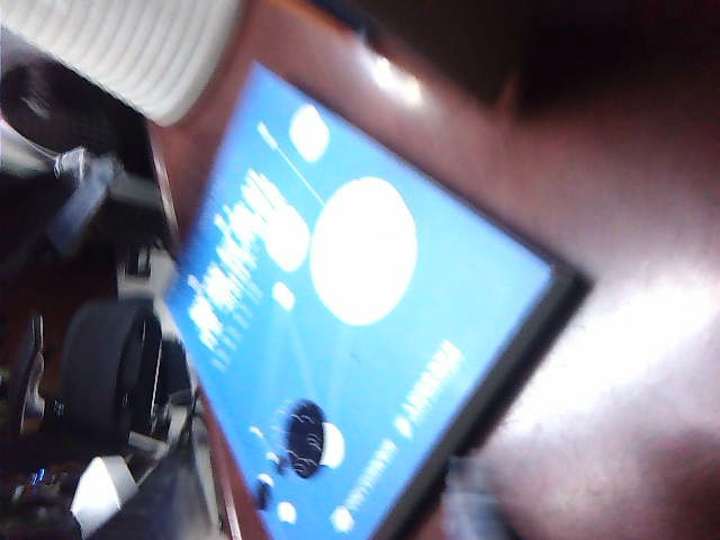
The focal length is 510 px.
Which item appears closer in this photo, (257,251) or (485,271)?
(485,271)

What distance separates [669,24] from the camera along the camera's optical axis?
15.3 centimetres

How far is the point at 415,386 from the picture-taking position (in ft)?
0.579

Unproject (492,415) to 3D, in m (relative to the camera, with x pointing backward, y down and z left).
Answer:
(-0.173, 0.050, -0.043)

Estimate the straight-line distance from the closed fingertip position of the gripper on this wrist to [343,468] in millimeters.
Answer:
107

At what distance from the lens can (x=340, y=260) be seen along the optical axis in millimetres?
219

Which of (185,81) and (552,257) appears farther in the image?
(185,81)

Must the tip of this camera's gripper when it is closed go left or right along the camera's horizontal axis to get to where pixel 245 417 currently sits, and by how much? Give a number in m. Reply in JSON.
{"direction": "left", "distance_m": 0.050}

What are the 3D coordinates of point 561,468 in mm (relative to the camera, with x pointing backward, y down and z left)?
(-156, 61, -59)

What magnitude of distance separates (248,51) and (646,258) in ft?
1.016

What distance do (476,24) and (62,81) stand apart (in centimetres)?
46.8

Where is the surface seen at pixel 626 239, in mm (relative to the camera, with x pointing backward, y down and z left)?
(-152, -9, -77)

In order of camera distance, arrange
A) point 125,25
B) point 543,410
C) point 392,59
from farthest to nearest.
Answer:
point 125,25 → point 392,59 → point 543,410

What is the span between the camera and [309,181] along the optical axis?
0.247 meters

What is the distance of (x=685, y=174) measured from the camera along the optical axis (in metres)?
0.144

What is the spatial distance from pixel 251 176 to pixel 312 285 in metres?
0.094

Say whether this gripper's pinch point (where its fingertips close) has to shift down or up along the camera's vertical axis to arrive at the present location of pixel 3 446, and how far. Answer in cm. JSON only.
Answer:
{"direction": "down", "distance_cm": 28.8}

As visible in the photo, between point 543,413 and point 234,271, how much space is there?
0.181m

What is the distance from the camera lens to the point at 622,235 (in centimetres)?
15.3

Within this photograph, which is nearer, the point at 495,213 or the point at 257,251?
the point at 495,213

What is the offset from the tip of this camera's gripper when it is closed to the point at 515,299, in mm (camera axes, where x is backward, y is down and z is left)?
(-60, -28, -54)

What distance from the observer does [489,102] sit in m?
0.195

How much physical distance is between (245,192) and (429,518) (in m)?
0.192

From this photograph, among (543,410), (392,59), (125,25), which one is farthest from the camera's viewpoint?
(125,25)

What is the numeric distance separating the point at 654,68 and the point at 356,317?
0.431 feet

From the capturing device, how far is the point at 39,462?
954 mm

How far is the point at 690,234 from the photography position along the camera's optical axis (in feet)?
0.460
